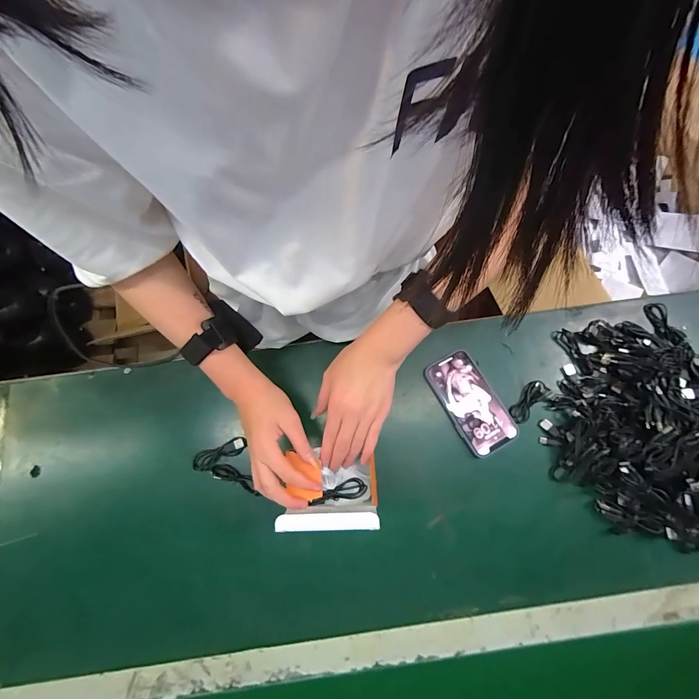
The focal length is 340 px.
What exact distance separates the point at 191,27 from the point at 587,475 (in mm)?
605

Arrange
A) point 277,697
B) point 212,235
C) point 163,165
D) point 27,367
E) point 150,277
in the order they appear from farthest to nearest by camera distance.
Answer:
point 27,367 → point 277,697 → point 150,277 → point 212,235 → point 163,165

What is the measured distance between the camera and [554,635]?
1.428 feet

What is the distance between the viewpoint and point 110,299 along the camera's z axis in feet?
3.839

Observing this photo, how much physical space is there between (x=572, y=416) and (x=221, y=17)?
567 millimetres

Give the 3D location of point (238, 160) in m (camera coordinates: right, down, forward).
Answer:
(-0.073, -0.124, 0.223)

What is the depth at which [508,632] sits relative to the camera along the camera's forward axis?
1.432 ft

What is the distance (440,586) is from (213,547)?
330 mm

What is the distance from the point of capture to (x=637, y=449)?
0.448m

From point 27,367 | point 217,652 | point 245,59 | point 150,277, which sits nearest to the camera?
point 245,59

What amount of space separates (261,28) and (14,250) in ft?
4.115

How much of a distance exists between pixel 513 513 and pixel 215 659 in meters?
0.434

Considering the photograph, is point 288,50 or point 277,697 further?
point 277,697

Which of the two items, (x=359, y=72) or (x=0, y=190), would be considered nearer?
(x=359, y=72)

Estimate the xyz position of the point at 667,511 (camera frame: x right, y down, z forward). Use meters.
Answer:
(0.408, 0.207, 0.435)

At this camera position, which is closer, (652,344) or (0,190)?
(0,190)

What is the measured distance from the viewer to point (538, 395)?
0.492 m

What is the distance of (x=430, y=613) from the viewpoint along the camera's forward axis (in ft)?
1.448

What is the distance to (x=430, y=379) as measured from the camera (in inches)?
19.91

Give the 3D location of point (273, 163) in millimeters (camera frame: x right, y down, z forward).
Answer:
(-52, -126, 229)

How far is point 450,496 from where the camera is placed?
1.647ft

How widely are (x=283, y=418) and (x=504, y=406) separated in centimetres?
32.6

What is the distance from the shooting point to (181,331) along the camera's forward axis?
13.51 inches
